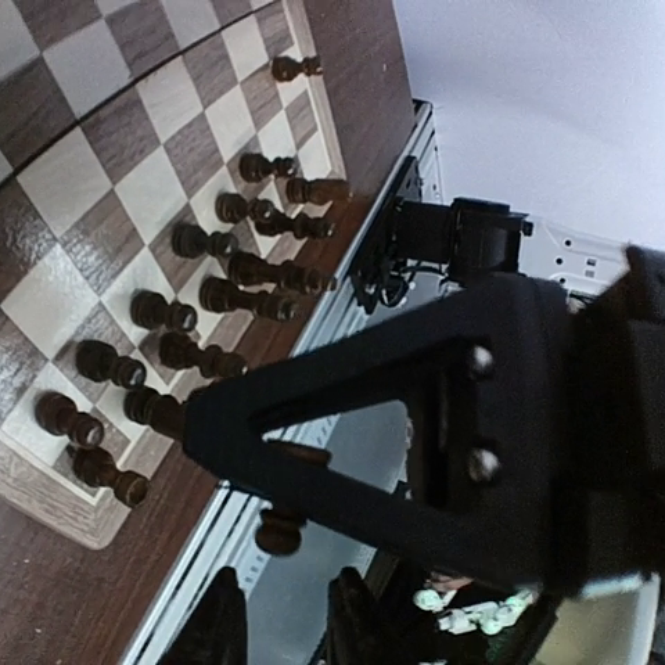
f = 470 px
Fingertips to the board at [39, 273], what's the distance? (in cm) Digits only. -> 12.4
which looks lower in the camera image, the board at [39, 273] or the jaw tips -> The jaw tips
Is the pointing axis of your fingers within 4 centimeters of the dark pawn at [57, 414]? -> No
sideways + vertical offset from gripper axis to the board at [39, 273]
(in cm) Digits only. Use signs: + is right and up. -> (-8.4, 5.0)
